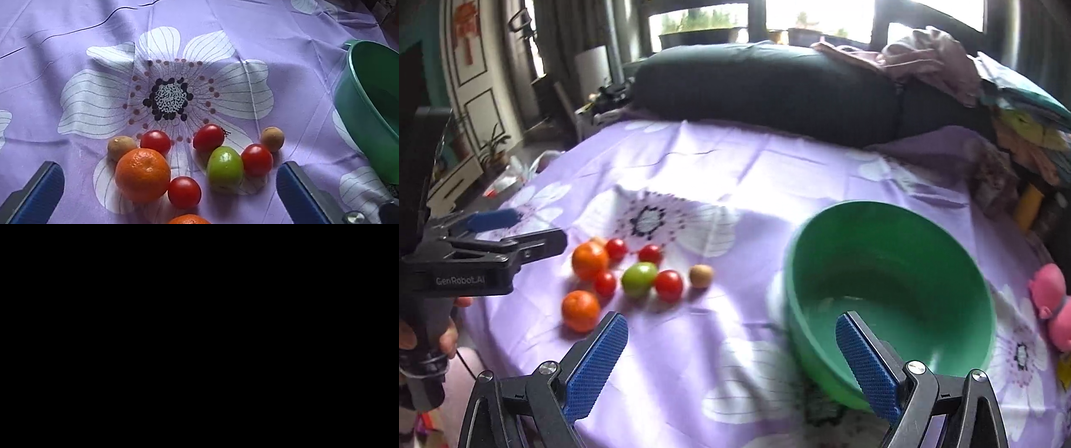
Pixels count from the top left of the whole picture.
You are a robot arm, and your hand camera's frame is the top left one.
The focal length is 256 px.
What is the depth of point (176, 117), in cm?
26.1
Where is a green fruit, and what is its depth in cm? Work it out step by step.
Pixel: (224, 170)
Endpoints: (206, 167), (243, 166)
Apparent size = sqrt((243 - 206)^2 + (167 - 166)^2) = 37 px
Actual size: about 3.1 cm
Distance from the camera = focal length * actual size / apparent size = 256 * 3.1 / 37 = 21.4 cm
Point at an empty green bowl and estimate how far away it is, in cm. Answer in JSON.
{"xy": [388, 110], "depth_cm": 28.8}
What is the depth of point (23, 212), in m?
0.071
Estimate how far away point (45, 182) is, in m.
0.092
